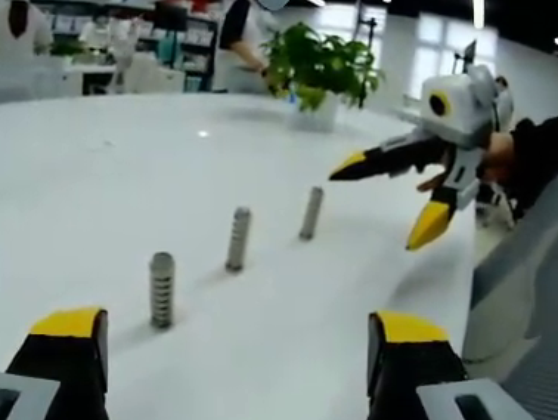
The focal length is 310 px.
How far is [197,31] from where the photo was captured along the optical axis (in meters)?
4.863

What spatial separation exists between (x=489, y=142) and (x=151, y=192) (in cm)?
40.1

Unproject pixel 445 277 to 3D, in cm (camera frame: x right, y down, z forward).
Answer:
(18.5, 7.9, 30.8)

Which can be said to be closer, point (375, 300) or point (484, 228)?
point (375, 300)

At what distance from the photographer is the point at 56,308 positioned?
0.173 meters

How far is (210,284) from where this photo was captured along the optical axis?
0.806 ft

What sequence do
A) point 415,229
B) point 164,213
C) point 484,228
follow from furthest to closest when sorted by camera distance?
point 484,228
point 164,213
point 415,229

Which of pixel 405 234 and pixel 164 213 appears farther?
pixel 405 234

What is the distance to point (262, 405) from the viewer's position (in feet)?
0.512

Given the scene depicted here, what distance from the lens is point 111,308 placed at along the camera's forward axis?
7.59 inches

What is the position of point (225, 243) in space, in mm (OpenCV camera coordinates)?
(-52, 33, 304)

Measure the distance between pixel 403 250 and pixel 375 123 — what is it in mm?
1227

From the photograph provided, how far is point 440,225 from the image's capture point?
9.54 inches

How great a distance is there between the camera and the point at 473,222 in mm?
468

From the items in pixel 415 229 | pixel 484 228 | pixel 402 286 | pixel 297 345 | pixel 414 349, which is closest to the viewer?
pixel 414 349

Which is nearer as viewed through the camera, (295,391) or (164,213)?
(295,391)

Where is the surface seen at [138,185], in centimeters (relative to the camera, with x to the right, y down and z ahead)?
(-18.4, -2.9, 37.9)

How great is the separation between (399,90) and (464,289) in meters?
5.207

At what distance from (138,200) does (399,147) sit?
12.15 inches

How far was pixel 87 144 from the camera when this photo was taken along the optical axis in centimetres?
48.8

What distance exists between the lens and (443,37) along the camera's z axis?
4.041 metres

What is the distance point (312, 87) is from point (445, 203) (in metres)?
0.727

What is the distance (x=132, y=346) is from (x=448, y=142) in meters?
0.343
